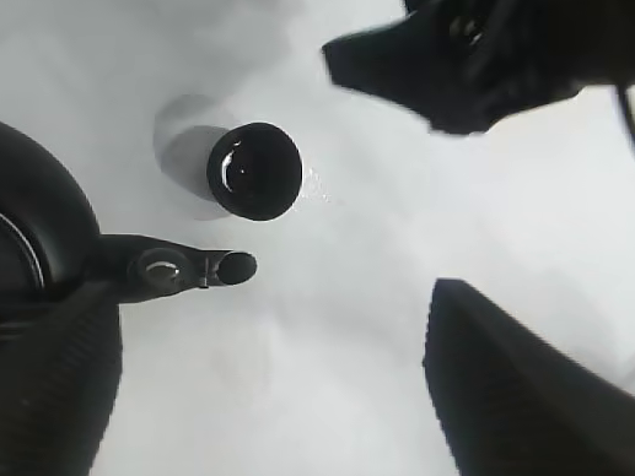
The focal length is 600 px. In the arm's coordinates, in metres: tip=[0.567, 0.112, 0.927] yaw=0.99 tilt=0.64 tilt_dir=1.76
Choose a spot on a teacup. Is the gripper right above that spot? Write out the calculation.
Teacup: pixel (254, 169)
Going straight down, the gripper lands at: (66, 253)
Gap right in the image ≈ 0.097 m
Gap up in the image ≈ 0.044 m
Image right, in the arm's axes = (cos(yaw), sin(yaw)) = (cos(0.99), sin(0.99)) = (0.549, 0.836)
Image up, in the arm's axes = (-sin(yaw), cos(yaw)) = (-0.836, 0.549)
Move = gap right × image right + gap up × image up = 0.097 × (0.549, 0.836) + 0.044 × (-0.836, 0.549) = (0.016, 0.105) m
New position = tip + move = (0.567, 0.112) + (0.016, 0.105) = (0.583, 0.217) m
Distance to move = √(0.016² + 0.105²) = 0.106 m
Lined up (within 0.02 m)? 0.106 ≥ 0.02, so no
